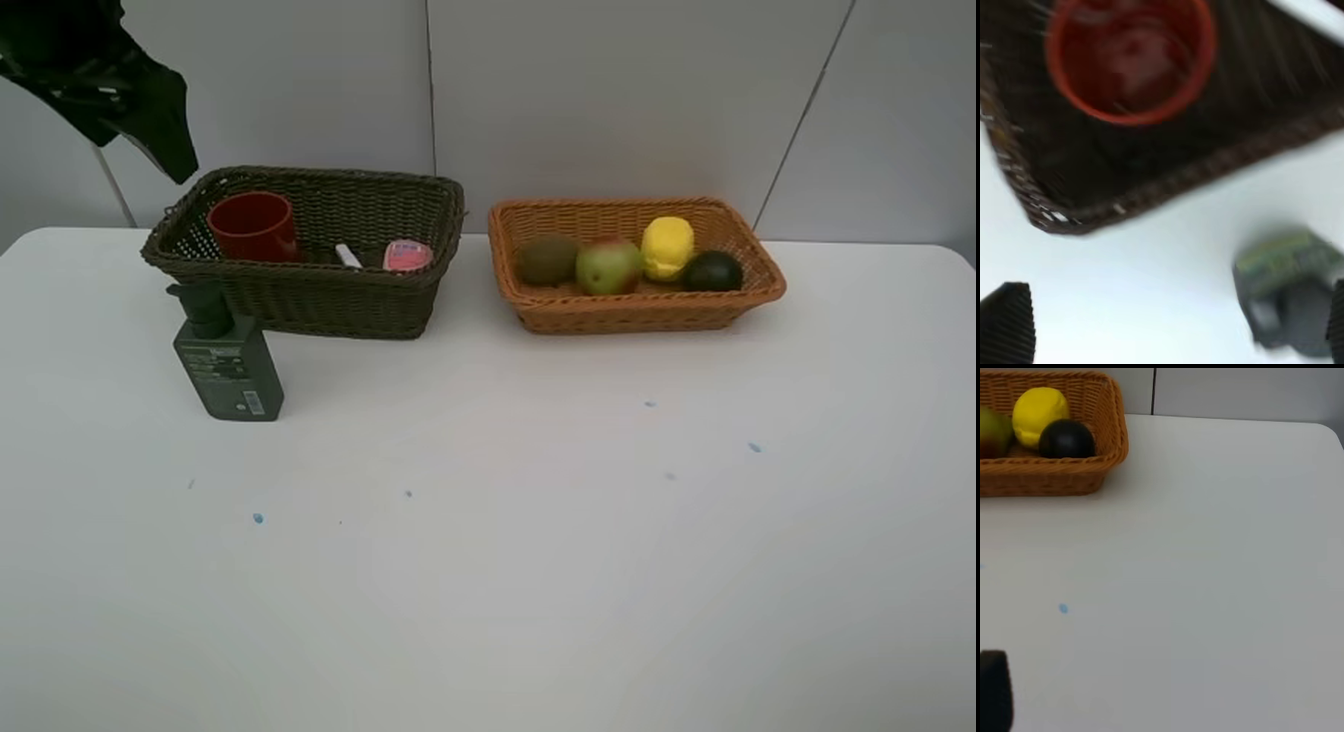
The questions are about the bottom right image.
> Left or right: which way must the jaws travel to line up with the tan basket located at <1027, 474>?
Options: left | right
left
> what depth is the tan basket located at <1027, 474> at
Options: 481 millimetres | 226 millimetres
481 millimetres
